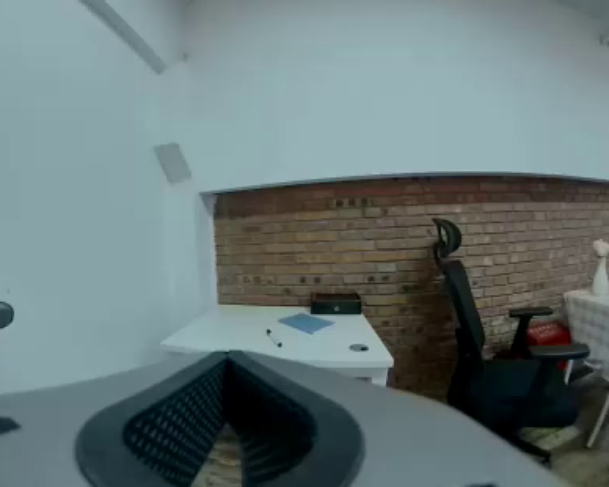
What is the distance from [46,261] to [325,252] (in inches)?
48.42

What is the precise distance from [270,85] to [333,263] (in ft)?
3.389

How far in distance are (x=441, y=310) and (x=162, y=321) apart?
1.492m

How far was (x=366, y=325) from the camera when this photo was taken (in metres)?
1.001

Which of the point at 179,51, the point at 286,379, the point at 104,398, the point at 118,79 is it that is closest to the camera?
the point at 104,398

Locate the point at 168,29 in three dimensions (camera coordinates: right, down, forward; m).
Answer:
(-0.705, -1.295, 0.941)

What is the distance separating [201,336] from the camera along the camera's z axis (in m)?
0.830

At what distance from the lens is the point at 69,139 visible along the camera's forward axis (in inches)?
19.39

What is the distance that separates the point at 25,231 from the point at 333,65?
155.9cm

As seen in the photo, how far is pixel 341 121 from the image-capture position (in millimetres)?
1160

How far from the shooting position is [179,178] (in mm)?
1115

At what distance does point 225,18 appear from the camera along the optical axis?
115.8 centimetres

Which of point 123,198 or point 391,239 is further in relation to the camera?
point 391,239

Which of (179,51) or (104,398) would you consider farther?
(179,51)

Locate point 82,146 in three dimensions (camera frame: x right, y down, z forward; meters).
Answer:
(-0.750, -0.351, 0.549)

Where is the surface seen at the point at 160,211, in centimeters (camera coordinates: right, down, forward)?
(-72.0, -16.7, 104.0)

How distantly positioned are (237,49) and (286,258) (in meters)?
1.303

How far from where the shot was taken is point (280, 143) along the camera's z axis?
1165 mm

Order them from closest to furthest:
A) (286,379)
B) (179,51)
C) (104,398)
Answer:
(104,398) → (286,379) → (179,51)

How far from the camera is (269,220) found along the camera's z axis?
4.324 feet

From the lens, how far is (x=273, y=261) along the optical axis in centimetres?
131.5

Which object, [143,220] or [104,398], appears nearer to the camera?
[104,398]

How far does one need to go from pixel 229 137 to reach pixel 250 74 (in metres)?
0.410
